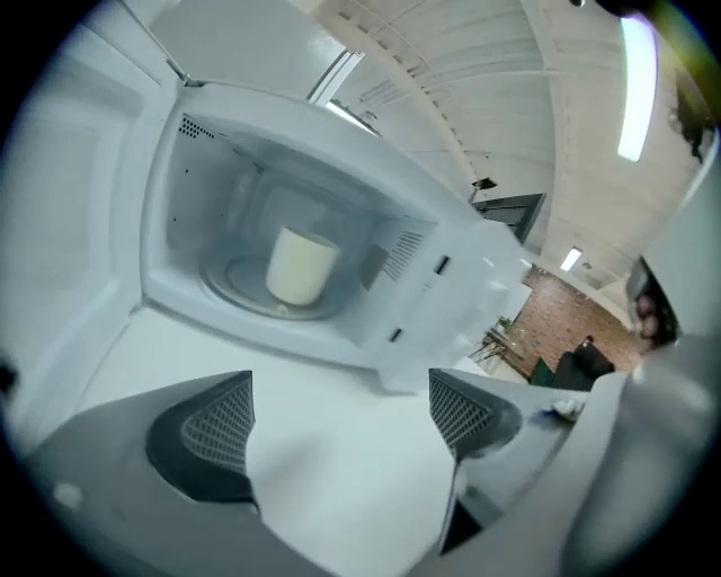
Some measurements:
Q: Find the depth of point [470, 251].
A: 0.167 metres
Q: Give a pixel on a cream cup, and its distance along the optical axis in m.
A: [301, 266], 0.219 metres
Q: What's the depth of point [452, 274] in this frame?
A: 0.177 metres
